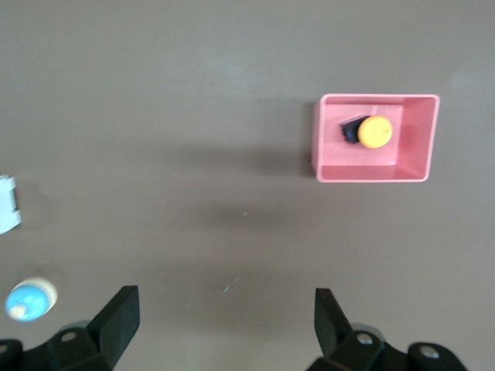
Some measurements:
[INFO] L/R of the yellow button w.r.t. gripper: right
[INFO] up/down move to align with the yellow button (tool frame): 0.105 m up
